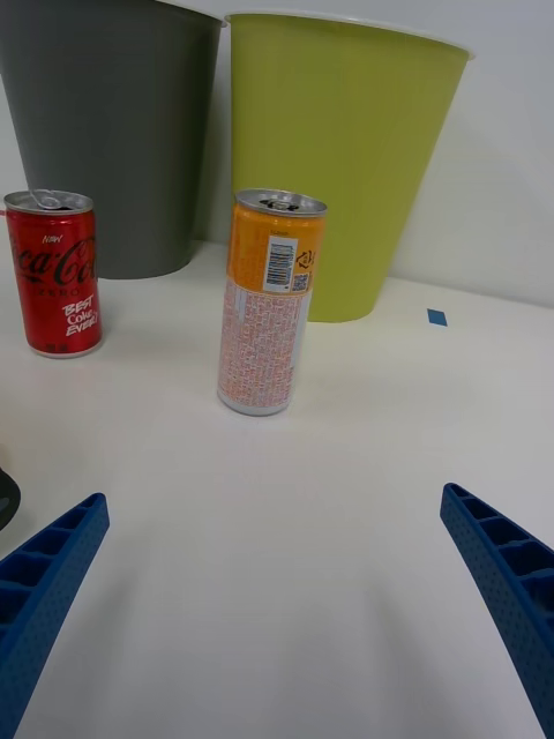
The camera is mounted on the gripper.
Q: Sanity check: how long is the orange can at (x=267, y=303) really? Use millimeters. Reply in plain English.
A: The longest measurement of the orange can at (x=267, y=303) is around 139 millimeters.
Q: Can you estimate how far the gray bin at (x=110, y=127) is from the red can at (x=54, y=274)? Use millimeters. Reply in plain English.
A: Measured point to point, the red can at (x=54, y=274) and the gray bin at (x=110, y=127) are 162 millimeters apart.
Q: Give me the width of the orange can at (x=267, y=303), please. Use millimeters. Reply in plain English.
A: The width of the orange can at (x=267, y=303) is 50 millimeters.
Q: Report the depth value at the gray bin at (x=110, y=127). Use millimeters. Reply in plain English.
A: The gray bin at (x=110, y=127) is at a depth of 370 millimeters.
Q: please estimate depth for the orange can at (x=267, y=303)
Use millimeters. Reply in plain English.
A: The distance between the lens and the orange can at (x=267, y=303) is 251 millimeters.
